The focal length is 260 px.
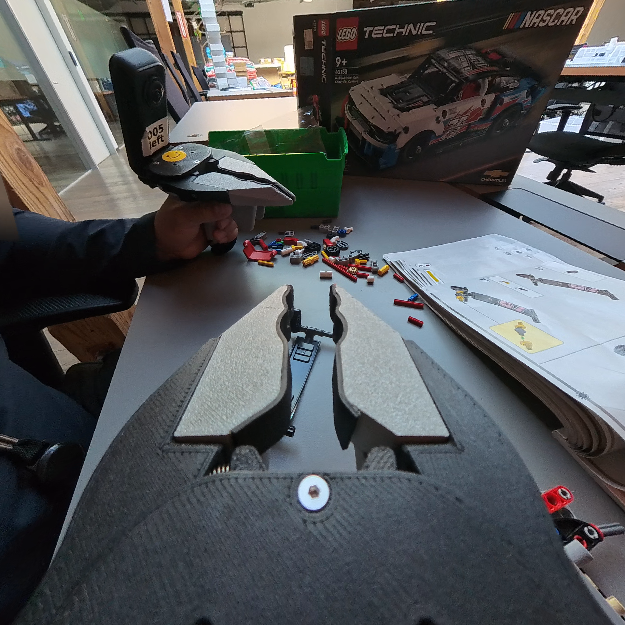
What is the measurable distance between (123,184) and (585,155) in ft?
13.642

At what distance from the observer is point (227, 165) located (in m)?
0.290

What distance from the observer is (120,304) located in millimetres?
341

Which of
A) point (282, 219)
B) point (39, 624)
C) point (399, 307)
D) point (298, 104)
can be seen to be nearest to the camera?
point (39, 624)

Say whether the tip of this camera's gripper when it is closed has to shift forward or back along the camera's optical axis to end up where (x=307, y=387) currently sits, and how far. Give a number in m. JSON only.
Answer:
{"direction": "forward", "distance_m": 0.068}

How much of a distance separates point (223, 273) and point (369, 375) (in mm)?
310

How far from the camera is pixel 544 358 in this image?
0.194m

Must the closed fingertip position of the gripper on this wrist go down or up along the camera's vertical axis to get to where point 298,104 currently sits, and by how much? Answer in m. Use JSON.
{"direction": "up", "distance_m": 0.424}

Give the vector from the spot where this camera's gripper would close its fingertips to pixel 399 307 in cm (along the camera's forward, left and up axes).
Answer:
(13.6, -9.7, -0.9)

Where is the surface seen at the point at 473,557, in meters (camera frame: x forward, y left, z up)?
(0.042, -0.026, -0.039)

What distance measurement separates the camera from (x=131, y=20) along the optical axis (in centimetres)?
488.3

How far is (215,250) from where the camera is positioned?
37.7cm

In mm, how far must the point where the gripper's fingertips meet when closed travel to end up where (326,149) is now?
524

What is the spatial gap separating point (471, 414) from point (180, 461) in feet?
0.237

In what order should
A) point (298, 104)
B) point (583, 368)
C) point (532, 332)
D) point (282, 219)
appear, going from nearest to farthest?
1. point (583, 368)
2. point (532, 332)
3. point (282, 219)
4. point (298, 104)

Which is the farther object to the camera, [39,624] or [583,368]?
[583,368]

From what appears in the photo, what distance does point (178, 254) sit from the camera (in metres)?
0.345

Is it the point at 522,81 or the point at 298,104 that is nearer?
the point at 522,81

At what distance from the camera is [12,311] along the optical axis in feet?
1.027

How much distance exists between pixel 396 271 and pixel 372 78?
0.425 metres

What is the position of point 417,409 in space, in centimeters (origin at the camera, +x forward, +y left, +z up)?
(7.0, -2.8, -2.6)

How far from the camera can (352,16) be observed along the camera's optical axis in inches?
17.81

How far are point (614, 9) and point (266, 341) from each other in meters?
8.180

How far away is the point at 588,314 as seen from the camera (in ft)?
0.763

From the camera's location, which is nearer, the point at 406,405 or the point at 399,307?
the point at 406,405

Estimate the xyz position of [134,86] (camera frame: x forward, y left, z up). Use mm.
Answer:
(224, 152, 193)

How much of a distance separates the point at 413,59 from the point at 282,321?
0.611m
